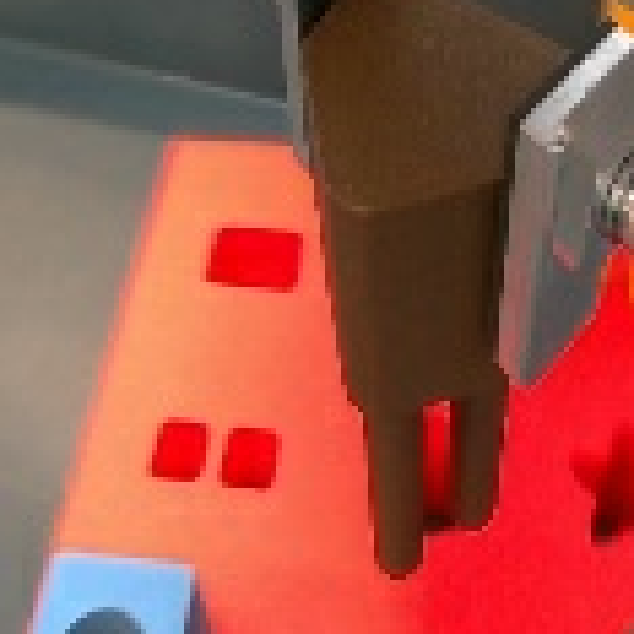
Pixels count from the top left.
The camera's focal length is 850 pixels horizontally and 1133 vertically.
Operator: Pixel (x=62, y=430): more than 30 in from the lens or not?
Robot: nope
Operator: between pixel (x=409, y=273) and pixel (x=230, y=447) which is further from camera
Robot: pixel (x=230, y=447)
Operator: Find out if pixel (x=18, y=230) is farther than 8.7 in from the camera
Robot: yep
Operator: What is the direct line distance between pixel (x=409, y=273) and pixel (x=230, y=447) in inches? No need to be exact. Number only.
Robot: 7
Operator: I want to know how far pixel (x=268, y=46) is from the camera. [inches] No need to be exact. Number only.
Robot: 17
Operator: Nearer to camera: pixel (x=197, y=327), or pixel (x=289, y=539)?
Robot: pixel (x=289, y=539)
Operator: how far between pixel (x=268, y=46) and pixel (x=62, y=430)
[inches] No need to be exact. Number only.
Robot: 7
